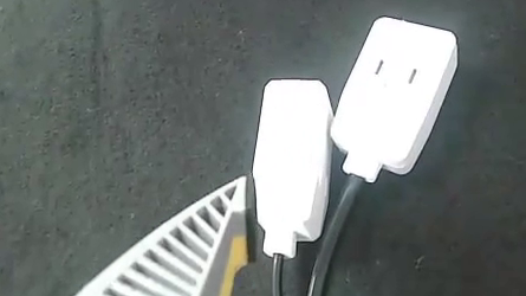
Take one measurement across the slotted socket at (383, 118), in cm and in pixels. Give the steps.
Actual span ≈ 5.8 cm
Edge pixels: (360, 176), (421, 25)
Apparent span = √((421 - 360)² + (176 - 25)²) = 163 px
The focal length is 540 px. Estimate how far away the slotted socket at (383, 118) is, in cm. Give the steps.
Distance = focal length · actual span / apparent span = 540 · 5.8 / 163 = 19.2 cm
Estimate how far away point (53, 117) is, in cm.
25.0
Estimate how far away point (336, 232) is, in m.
0.183
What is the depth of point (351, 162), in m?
0.184
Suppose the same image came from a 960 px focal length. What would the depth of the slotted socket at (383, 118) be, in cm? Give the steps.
Distance = focal length · actual span / apparent span = 960 · 5.8 / 163 = 34.2 cm
